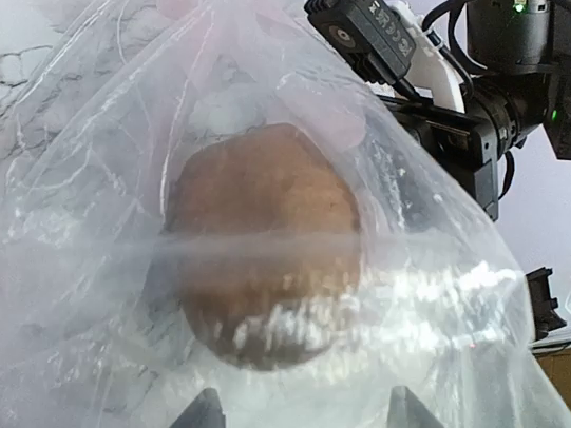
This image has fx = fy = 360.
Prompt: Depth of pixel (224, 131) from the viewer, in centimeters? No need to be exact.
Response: About 17 centimeters from the camera.

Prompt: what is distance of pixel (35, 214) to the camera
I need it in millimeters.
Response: The camera is 94 millimeters from pixel (35, 214).

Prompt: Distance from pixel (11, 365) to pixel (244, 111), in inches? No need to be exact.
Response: That's roughly 6 inches.

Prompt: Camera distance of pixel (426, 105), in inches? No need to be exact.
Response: Somewhere near 7 inches.

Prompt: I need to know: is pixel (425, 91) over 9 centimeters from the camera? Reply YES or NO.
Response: YES.

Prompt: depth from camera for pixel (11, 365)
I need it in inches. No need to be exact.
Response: About 3 inches.

